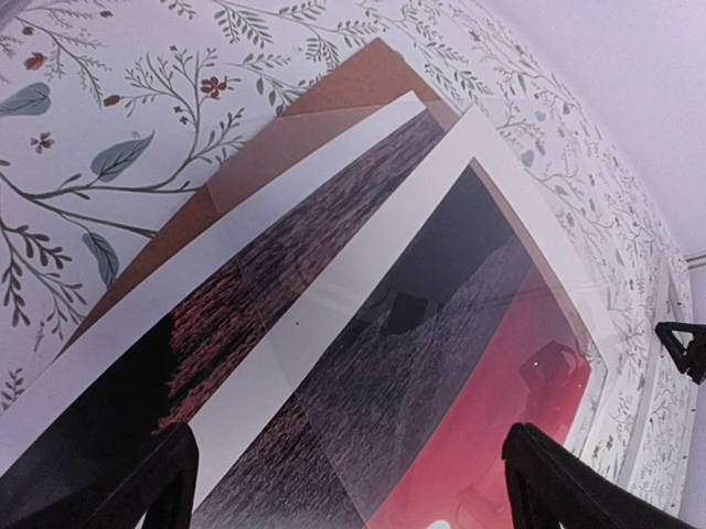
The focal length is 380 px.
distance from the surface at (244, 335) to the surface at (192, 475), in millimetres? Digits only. 67
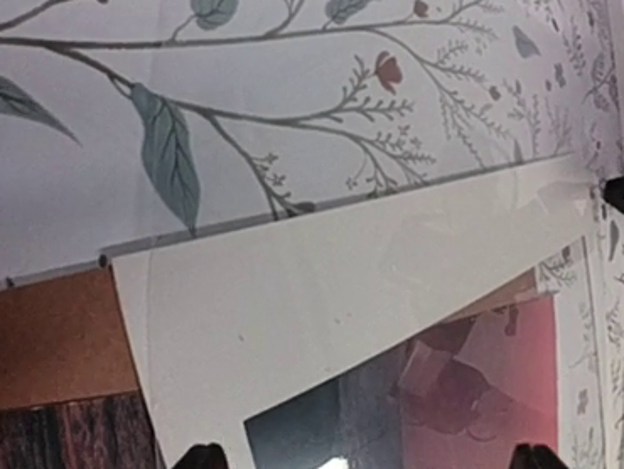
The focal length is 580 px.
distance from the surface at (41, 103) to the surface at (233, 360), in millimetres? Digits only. 82
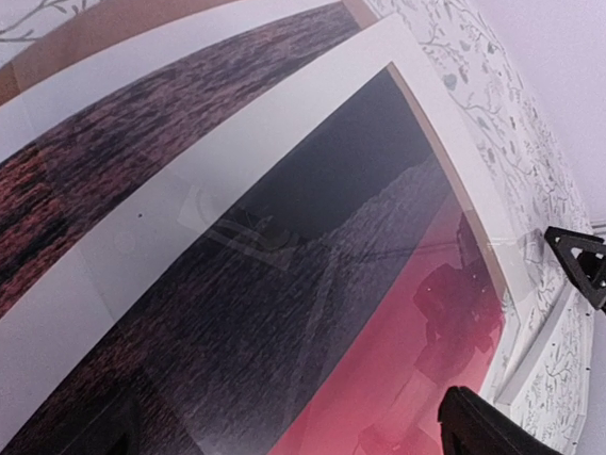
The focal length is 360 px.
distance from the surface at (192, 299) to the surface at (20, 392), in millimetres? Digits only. 63
